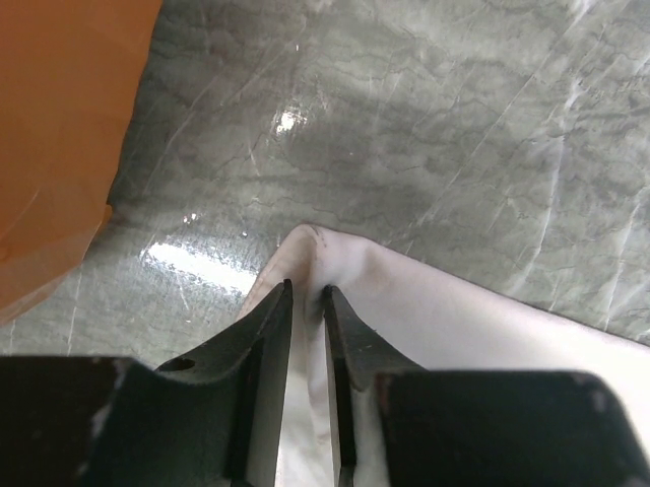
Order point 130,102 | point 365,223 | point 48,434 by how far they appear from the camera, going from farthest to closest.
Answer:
point 365,223 → point 130,102 → point 48,434

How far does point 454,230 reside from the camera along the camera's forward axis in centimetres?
15.0

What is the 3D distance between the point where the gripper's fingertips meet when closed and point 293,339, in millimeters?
23

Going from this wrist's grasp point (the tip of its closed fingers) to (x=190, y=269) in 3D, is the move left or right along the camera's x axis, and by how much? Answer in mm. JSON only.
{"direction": "left", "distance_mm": 46}

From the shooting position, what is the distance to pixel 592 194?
14.7 centimetres

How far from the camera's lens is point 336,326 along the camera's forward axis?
102mm

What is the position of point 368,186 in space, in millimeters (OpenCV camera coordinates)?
(16, -22, 146)

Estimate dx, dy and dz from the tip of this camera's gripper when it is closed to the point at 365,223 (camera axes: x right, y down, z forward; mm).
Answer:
(21, -26, 0)

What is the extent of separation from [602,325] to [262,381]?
14.8 cm

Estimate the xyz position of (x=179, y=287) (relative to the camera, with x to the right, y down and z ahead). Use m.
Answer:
(-0.056, 0.016, 0.155)

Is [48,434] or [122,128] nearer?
[48,434]

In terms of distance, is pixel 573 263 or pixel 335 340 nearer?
pixel 335 340

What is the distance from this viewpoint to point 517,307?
0.155 m

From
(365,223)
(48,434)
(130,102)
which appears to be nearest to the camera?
(48,434)

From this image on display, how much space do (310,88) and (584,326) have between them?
0.141 meters

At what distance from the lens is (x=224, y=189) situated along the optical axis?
14.6cm

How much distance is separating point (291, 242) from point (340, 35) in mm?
75

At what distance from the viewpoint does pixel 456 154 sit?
0.144 metres

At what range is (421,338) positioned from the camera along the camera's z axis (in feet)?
0.519

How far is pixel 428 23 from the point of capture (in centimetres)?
13.4

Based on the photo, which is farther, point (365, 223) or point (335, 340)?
point (365, 223)

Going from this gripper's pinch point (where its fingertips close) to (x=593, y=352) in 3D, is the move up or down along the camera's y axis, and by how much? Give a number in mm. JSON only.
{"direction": "down", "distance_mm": 26}

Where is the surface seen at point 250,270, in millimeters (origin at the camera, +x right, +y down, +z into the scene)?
(-28, 9, 154)

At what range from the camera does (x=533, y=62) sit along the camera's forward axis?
137 millimetres

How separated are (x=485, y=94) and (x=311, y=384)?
0.129 m

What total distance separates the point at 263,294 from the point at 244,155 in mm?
53

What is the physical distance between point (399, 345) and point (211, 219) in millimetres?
88
